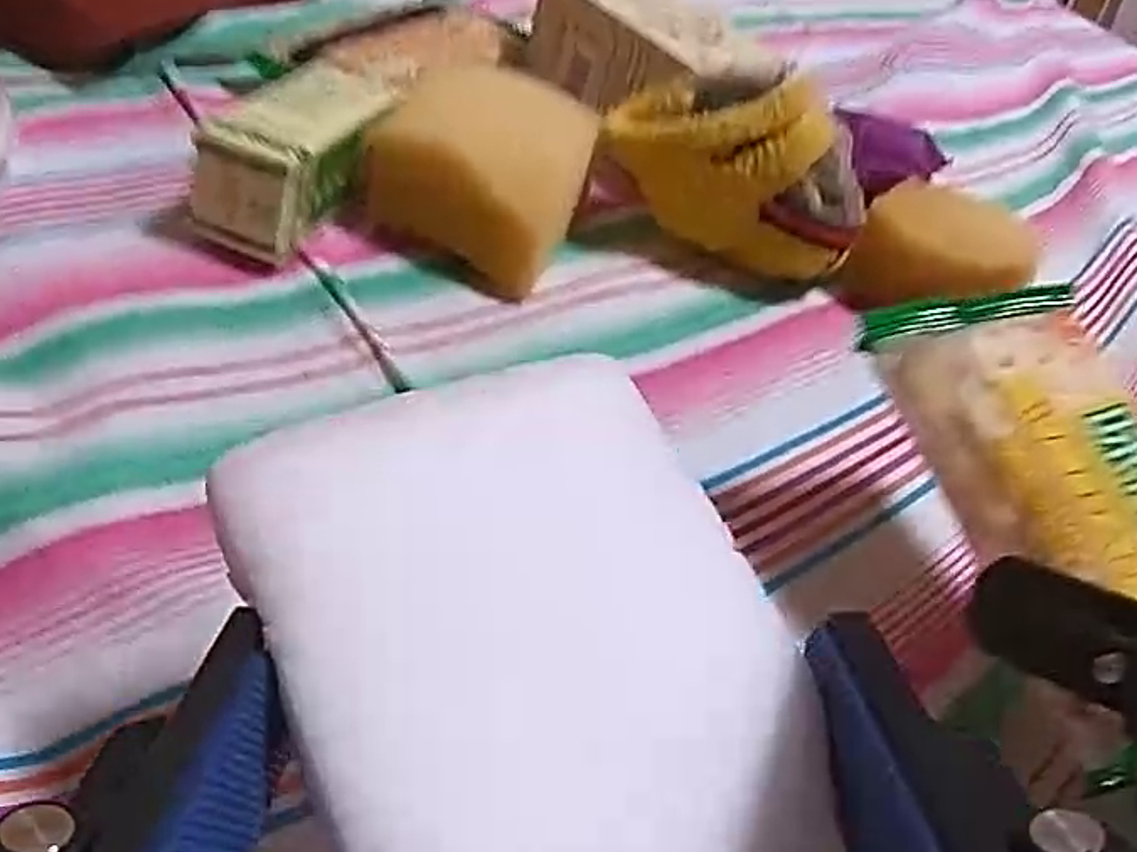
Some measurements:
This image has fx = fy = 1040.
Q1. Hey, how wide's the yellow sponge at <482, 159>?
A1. Approximately 5.9 cm

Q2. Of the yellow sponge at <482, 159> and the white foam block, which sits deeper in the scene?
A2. The yellow sponge

